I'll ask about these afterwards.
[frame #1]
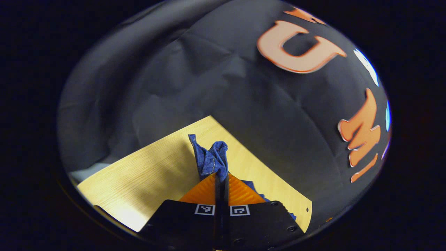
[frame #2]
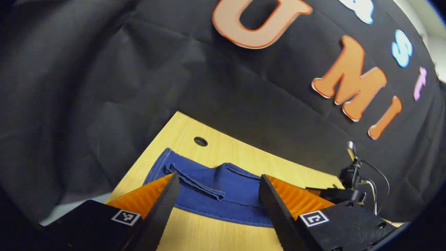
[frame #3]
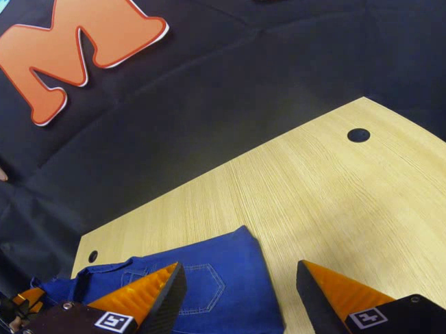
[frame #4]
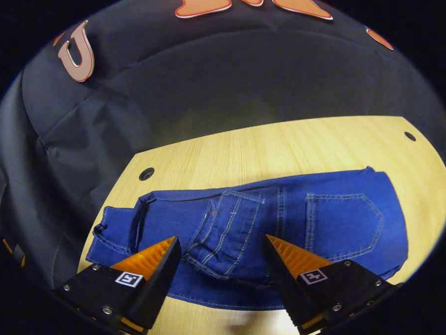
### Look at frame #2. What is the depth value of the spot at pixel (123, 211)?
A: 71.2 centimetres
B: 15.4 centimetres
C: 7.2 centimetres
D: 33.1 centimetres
C

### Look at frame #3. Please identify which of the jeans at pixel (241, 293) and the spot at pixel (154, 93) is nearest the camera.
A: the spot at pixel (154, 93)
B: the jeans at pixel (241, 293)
B

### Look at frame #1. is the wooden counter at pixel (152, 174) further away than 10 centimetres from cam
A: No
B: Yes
B

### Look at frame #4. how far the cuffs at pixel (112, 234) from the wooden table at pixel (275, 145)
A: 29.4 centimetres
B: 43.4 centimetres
B

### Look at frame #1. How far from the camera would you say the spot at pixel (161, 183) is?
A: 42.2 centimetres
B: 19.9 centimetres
B

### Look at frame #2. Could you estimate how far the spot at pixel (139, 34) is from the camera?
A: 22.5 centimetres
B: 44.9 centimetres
B

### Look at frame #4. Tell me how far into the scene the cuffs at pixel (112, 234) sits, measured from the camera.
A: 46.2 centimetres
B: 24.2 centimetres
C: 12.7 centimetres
B

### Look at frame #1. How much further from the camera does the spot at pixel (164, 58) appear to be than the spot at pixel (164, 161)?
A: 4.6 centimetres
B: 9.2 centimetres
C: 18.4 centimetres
B

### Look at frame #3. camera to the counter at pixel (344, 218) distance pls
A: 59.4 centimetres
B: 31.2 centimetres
B

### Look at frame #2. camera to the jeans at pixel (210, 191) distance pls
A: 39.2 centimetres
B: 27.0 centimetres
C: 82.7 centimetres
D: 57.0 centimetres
A

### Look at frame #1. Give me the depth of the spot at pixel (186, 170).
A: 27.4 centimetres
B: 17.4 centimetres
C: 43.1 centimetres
A

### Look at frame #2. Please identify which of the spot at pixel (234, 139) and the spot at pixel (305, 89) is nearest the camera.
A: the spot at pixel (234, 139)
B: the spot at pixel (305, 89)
B

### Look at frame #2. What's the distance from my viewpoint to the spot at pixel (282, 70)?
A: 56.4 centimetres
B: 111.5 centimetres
A

